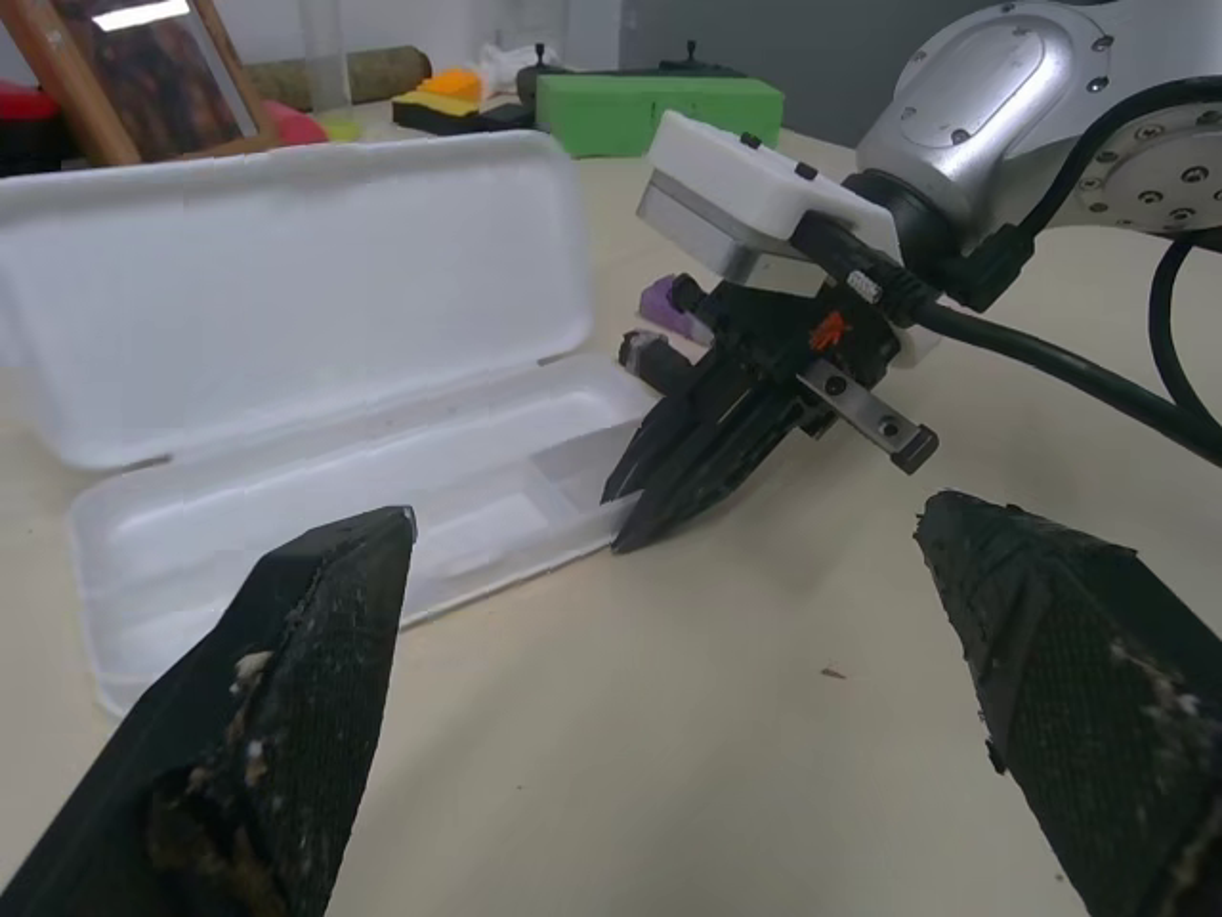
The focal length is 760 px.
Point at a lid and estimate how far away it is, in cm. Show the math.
Position in the image: (430, 262)
Edges: (278, 150), (308, 425)
Span in pixels = sqrt((308 - 278)**2 + (425 - 150)**2) = 277 px
Physical span ~ 9.5 cm
Depth = focal length * physical span / span in pixels = 760 * 9.5 / 277 = 26.1 cm
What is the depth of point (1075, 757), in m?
0.070
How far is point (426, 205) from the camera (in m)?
0.281
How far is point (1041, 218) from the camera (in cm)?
21.4
